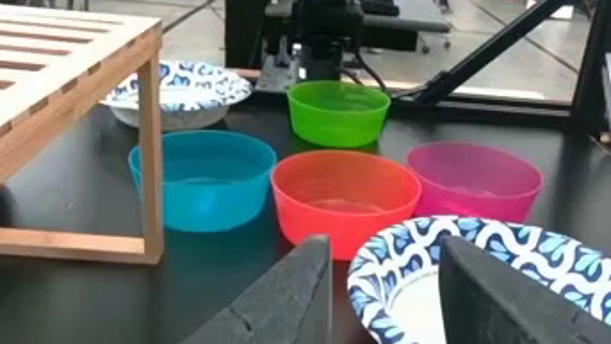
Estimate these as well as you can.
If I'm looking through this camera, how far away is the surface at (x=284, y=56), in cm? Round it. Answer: 88 cm or so.
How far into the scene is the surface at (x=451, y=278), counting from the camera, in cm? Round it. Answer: Looks like 9 cm.
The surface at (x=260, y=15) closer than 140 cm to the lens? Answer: yes
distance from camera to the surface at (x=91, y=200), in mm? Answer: The surface at (x=91, y=200) sits about 491 mm away.
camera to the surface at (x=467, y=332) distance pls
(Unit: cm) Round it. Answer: Roughly 9 cm.
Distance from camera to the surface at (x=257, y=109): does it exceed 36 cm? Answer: yes
